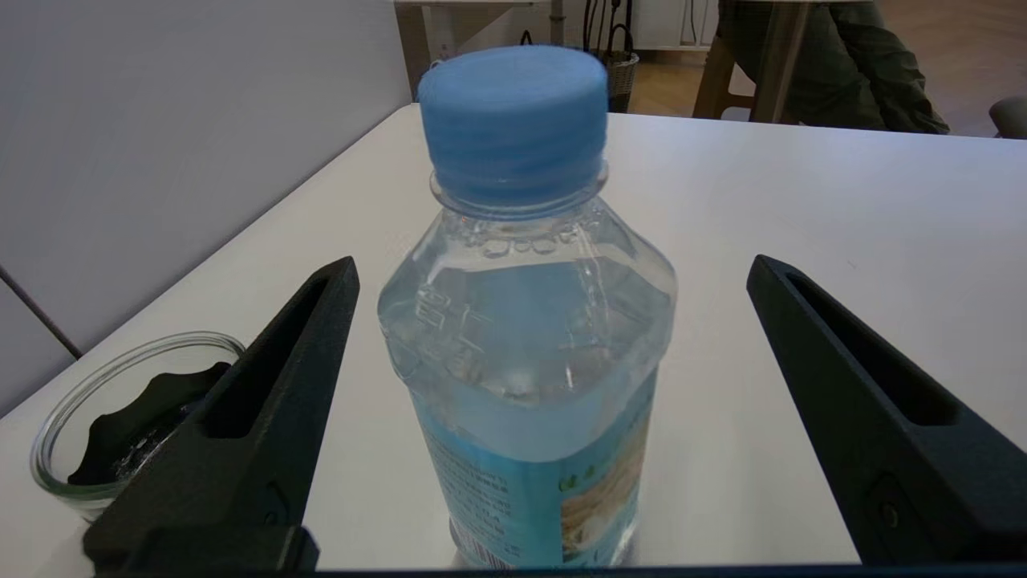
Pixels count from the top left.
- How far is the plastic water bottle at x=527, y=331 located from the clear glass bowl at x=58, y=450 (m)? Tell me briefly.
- 0.20 m
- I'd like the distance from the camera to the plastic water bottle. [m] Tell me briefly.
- Around 0.09 m.
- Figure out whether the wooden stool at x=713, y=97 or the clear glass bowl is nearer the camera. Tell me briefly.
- The clear glass bowl, by the look of it.
